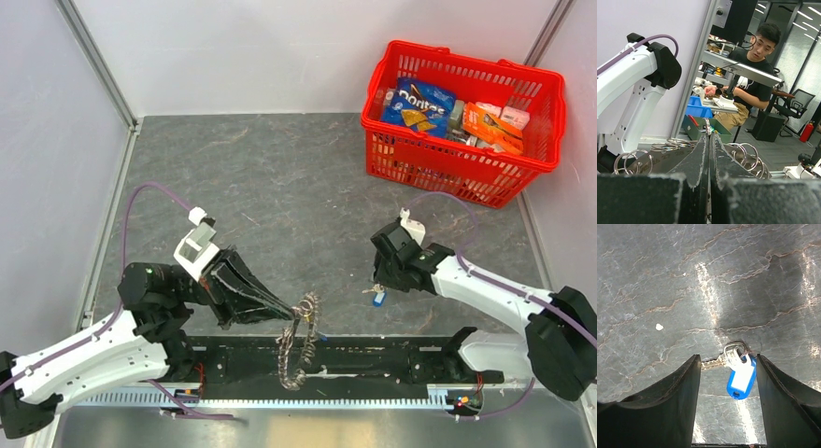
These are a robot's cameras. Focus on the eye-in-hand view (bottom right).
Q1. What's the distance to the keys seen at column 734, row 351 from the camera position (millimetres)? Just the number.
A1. 172

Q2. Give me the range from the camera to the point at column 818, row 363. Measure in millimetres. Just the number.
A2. 155

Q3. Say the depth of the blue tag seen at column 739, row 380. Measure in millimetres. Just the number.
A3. 181

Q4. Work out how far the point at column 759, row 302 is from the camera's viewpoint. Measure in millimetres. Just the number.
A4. 150

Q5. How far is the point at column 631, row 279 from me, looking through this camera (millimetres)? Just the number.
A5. 174

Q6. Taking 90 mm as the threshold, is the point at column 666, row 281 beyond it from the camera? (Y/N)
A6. Y.

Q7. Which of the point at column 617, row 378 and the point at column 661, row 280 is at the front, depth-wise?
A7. point at column 661, row 280

